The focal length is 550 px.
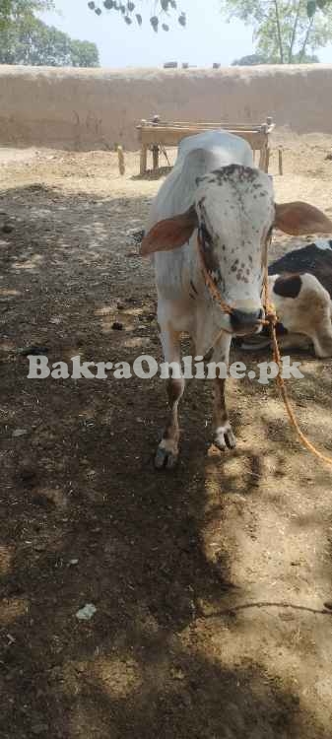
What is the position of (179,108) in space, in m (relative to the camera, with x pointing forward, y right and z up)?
(16.89, 0.42, 7.95)

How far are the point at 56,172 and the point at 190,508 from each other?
993 centimetres

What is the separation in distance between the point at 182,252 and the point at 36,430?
1485mm

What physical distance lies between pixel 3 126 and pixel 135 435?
14701 mm

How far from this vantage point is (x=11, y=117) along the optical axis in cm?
1559

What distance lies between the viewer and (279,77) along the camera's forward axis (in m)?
17.0

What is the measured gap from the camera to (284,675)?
7.04 ft

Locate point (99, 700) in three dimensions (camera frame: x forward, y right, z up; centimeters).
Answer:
(205, -24, -122)

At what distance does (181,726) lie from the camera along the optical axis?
1981 millimetres

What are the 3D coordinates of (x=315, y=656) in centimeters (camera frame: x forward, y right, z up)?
(222, 60, -115)

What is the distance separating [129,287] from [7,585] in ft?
12.2

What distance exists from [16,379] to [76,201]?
5625 millimetres

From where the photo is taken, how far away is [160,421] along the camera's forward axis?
11.9ft

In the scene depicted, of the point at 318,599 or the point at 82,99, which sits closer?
the point at 318,599

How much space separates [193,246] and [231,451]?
4.43 ft

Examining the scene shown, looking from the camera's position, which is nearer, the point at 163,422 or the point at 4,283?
the point at 163,422

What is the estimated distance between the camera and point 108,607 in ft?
7.86

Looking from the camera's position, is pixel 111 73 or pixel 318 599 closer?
pixel 318 599

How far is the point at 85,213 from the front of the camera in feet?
27.0

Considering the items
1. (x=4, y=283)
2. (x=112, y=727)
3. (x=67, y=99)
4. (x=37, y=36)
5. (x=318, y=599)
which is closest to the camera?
(x=112, y=727)

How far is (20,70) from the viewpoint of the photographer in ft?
51.5

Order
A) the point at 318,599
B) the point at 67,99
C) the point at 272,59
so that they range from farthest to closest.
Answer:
the point at 272,59, the point at 67,99, the point at 318,599

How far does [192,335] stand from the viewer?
3.12 metres
